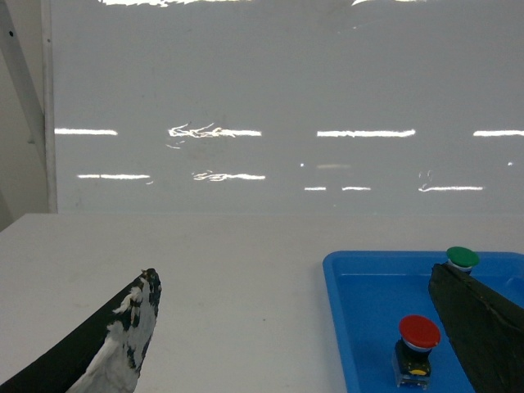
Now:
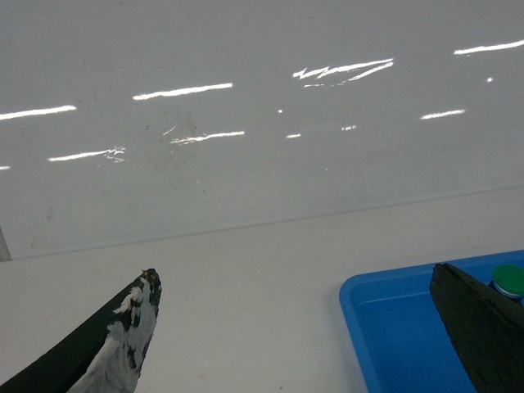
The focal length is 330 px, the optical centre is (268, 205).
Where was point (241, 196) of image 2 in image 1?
[255, 190]
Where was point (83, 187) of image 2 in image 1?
[129, 162]
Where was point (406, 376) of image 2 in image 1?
[368, 324]
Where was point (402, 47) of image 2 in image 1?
[401, 89]
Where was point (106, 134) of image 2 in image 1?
[157, 124]
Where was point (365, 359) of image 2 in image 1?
[336, 301]
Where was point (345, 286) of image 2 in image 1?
[329, 257]
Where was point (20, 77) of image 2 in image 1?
[103, 72]
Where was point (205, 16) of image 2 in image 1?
[250, 46]
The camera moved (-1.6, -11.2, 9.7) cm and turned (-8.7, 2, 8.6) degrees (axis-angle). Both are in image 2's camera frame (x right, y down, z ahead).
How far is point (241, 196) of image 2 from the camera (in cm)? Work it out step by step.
In image 1: (255, 190)
Lens distortion: small
Corrected for the turn = (255, 190) rotated by (8.7, -2, -8.6) degrees = (237, 142)
Parallax in y = 142 - 196 = -54 px
Pixels from centre = 142 - 205 = -63 px
Depth = (focal length · move down - pixels from centre · move ahead) / parallax = (330 · (-11.2) - (-63) · 9.7) / (-54) = (-3696 - (-611.1)) / (-54) = -3084.9 / (-54) = 57.1 cm
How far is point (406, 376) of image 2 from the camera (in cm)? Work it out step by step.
In image 1: (368, 324)
Lens distortion: small
Corrected for the turn = (368, 324) rotated by (8.7, -2, -8.6) degrees = (364, 255)
Parallax in y = 255 - 376 = -121 px
Pixels from centre = 255 - 205 = 50 px
Depth = (focal length · move down - pixels from centre · move ahead) / parallax = (330 · (-11.2) - 50 · 9.7) / (-121) = (-3696 - 485) / (-121) = -4181 / (-121) = 34.6 cm
